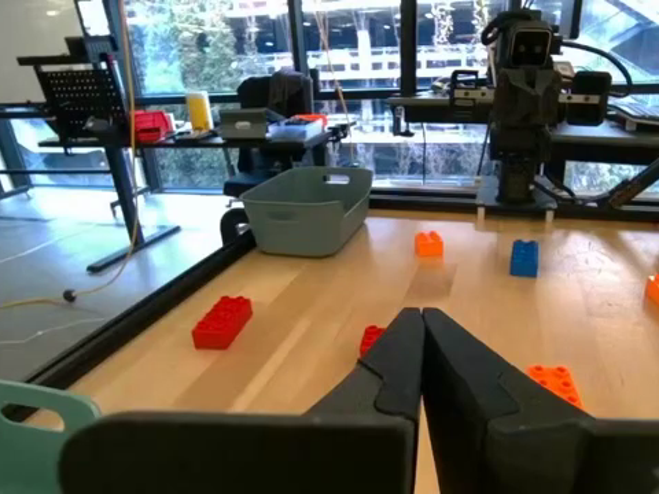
- To drag the blue block at pixel column 523, row 258 away from the red block at pixel column 218, row 328, should I pull it leftward in the picture?
= no
- Scanning the photo from right to left, which object comes up first: the blue block at pixel column 523, row 258 or the red block at pixel column 218, row 328?
= the blue block
